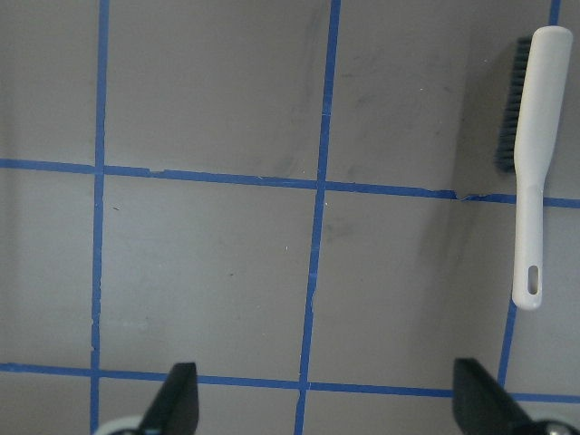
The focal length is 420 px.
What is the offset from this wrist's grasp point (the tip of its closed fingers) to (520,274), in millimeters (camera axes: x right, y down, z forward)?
(212, -4, 250)

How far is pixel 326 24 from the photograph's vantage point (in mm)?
442

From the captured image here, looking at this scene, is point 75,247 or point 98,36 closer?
point 98,36

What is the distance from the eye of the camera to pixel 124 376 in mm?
493

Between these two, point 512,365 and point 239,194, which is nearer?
point 239,194

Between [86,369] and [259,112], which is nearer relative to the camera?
[259,112]

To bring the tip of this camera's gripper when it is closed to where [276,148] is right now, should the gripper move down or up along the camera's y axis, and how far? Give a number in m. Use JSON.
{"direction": "up", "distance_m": 0.135}

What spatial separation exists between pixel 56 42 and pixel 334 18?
0.293m

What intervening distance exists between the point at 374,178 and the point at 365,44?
0.468 feet

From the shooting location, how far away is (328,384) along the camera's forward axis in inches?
19.65

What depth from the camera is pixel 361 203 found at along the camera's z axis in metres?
0.469

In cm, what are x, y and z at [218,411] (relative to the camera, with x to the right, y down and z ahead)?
(-8.6, 23.0, 50.2)

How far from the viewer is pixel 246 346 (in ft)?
1.610

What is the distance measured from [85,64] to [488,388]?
473 mm

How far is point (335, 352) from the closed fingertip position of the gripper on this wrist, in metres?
0.350

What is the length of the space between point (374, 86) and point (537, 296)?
0.266 metres

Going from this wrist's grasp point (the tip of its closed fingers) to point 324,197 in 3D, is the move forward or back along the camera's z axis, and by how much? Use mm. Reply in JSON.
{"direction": "forward", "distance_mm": 307}

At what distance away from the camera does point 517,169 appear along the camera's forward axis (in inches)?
16.76

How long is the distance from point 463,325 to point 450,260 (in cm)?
8.1

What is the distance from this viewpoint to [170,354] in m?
0.491

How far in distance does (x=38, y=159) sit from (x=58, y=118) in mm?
51

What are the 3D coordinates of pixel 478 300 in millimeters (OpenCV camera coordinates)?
(217, 94, 488)

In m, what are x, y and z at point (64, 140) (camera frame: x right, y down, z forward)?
(-0.245, -0.085, 0.454)

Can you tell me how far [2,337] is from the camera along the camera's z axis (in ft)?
1.586

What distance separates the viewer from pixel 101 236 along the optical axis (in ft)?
1.540
